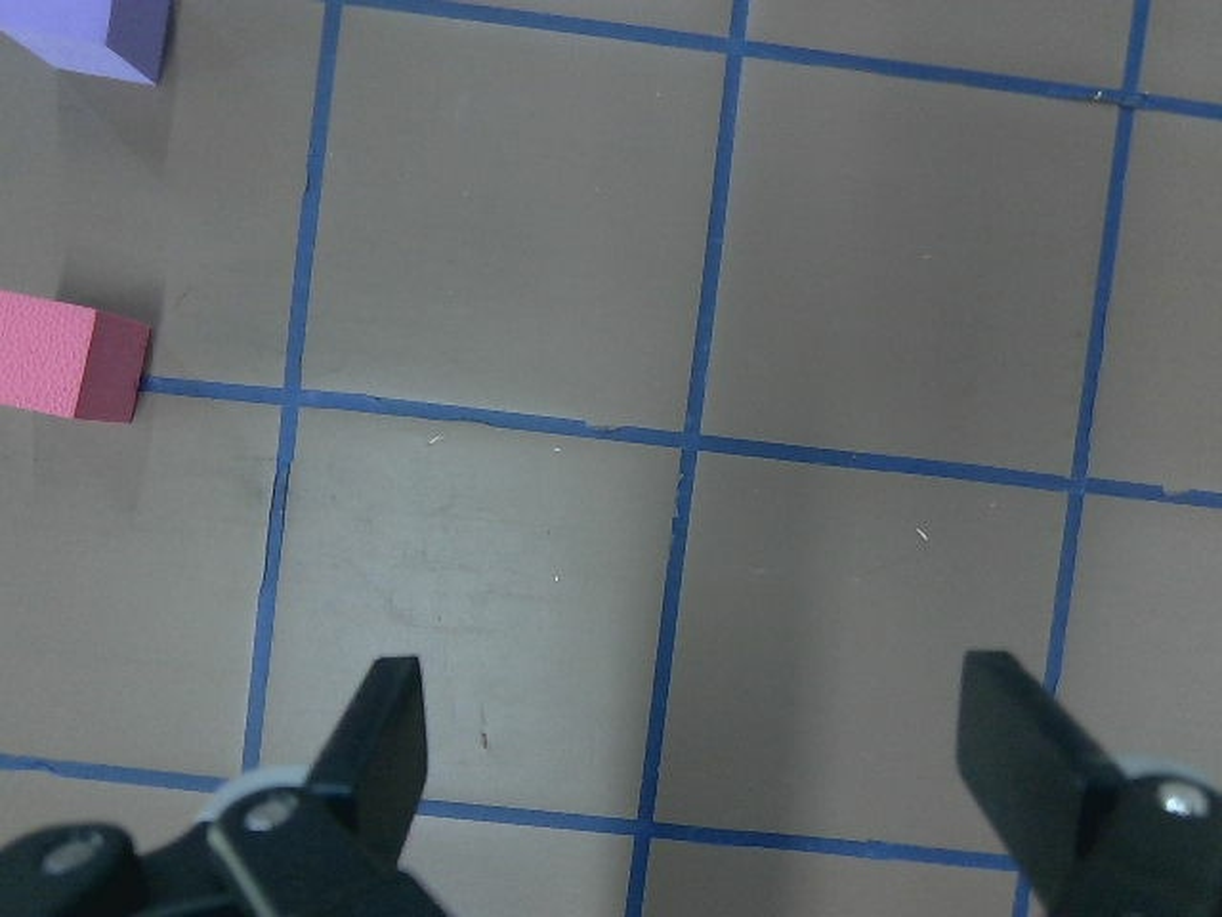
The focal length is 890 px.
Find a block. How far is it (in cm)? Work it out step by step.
Position in the image: (69, 358)
Edges: (54, 415), (76, 306)
Apparent size = sqrt((76 - 54)^2 + (415 - 306)^2) = 111 px
Real size: about 5.8 cm
Depth = focal length * real size / apparent size = 890 * 5.8 / 111 = 46.5 cm
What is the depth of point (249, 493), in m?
0.529
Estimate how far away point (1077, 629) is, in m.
0.549
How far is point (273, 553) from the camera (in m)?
0.531
